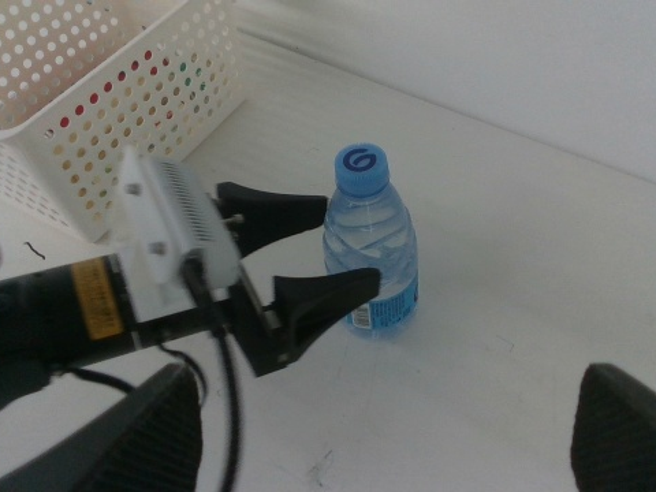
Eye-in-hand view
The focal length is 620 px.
Of the dustbin at pixel column 81, row 110 and the bottle at pixel column 372, row 246, the one nearer the lens is the bottle.
When point column 84, row 155 and point column 294, row 164 are compared by camera distance, the farther is point column 294, row 164.
Of the two, point column 114, row 161 and point column 365, row 116, the one nearest the camera is point column 114, row 161.
The distance between the lens and point column 211, row 190 is 588 mm.
In the real scene, the dustbin at pixel column 81, row 110 and the bottle at pixel column 372, row 246 are separated by 263 mm, point to point.
